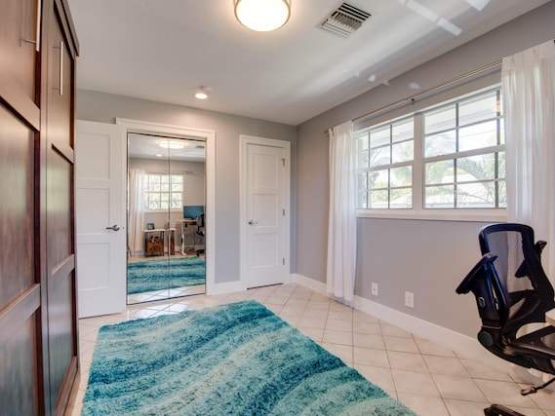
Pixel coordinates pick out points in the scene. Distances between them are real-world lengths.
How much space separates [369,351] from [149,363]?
1.67 metres

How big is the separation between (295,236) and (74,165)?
3091mm

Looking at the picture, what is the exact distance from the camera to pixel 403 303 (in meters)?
2.64

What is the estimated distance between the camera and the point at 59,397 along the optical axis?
118cm

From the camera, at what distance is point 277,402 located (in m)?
1.58

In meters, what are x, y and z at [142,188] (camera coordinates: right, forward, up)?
(-1.66, 3.26, 0.24)

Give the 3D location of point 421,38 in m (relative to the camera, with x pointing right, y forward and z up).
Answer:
(1.08, 2.11, 1.28)

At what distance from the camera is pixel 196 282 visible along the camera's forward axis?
3.59 m

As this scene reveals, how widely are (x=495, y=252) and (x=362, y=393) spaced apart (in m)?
1.10

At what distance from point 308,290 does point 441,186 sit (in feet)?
7.03

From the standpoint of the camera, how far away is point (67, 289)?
4.57ft

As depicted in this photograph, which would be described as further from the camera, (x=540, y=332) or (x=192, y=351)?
(x=192, y=351)

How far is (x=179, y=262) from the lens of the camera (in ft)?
11.7

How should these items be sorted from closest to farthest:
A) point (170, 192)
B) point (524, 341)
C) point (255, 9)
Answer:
point (524, 341) → point (255, 9) → point (170, 192)

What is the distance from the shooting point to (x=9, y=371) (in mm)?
714

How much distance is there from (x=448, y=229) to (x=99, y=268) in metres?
3.34

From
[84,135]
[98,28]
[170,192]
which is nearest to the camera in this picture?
[98,28]

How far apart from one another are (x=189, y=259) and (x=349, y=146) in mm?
2469

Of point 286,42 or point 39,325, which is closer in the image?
point 39,325

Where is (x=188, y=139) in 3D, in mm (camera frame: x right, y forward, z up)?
(-1159, 3480, 884)

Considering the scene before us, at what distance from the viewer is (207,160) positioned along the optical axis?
348 centimetres

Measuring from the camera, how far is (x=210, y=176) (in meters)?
3.49

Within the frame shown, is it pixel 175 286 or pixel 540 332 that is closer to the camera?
pixel 540 332
